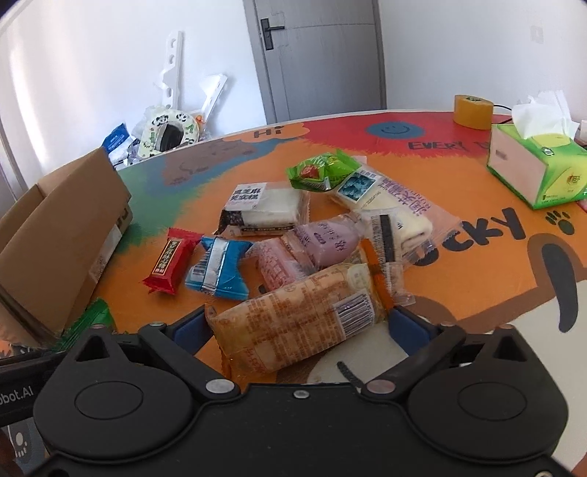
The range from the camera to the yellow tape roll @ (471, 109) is 0.371 m.
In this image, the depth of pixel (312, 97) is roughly 1.689 m.
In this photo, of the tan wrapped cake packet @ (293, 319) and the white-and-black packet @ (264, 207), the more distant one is the white-and-black packet.
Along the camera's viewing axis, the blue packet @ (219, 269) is 0.173 m out.
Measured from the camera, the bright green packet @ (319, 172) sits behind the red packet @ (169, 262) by 0.030 m.
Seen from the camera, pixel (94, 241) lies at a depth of 0.200 m.
